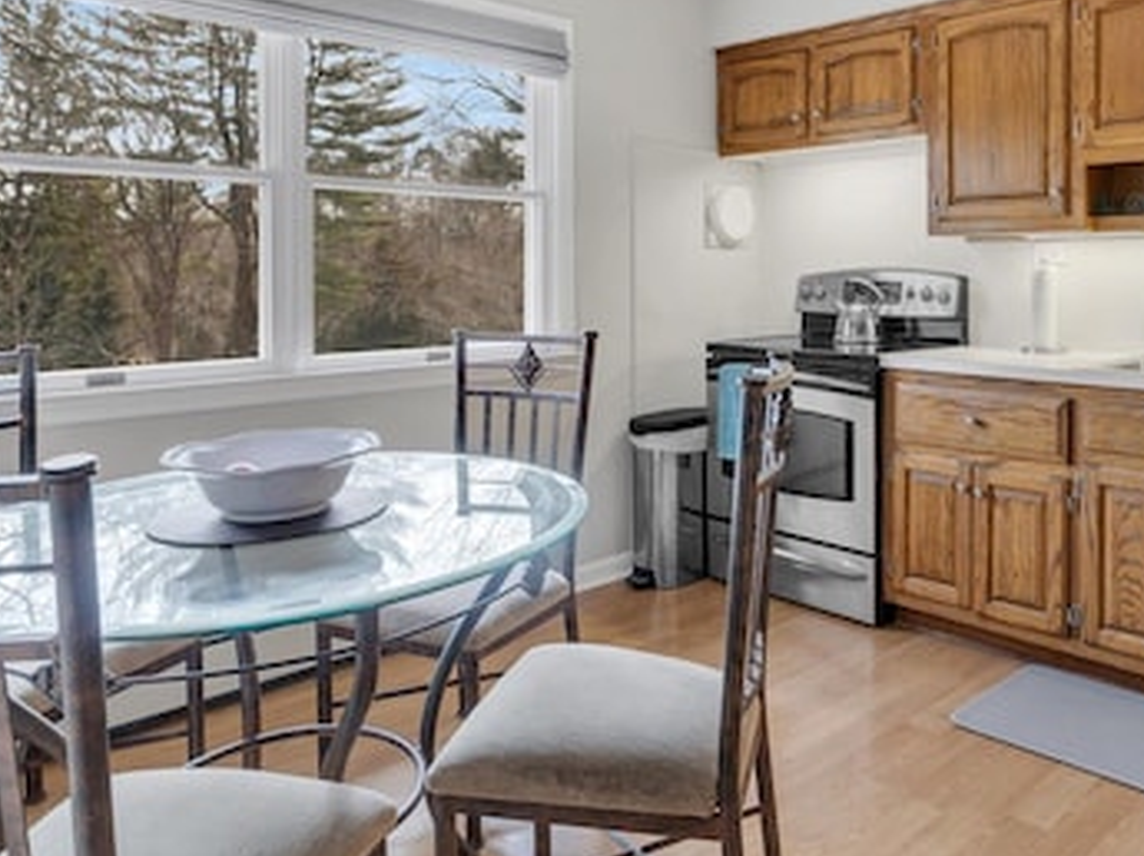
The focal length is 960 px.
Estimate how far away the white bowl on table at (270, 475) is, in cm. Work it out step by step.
Edge pixels: (163, 466), (380, 443)
True size ≈ 37.6 cm
Apparent size = sqrt((380 - 163)^2 + (466 - 443)^2) = 218 px
Distance = focal length * true size / apparent size = 960 * 37.6 / 218 = 165.6 cm
